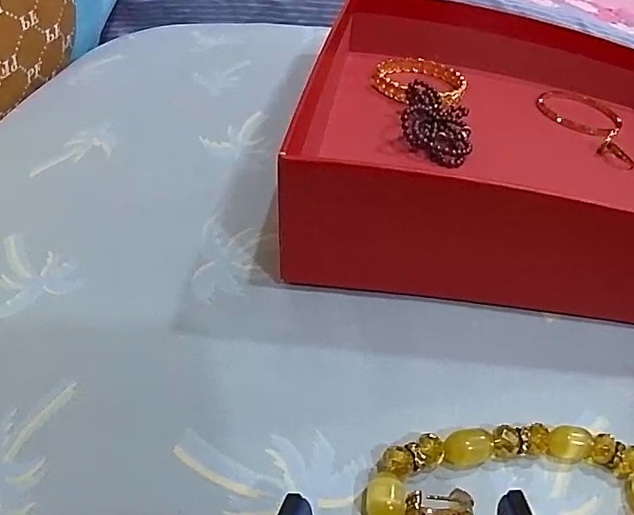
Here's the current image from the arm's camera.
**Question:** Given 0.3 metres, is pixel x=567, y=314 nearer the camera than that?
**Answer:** yes

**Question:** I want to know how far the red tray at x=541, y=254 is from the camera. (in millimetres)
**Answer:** 156

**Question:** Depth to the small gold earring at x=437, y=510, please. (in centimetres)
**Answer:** 11.7

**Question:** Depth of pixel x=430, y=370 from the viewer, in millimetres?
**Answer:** 156

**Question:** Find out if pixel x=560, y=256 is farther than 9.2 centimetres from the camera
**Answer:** yes

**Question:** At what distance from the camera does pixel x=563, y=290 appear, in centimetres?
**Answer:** 16.5

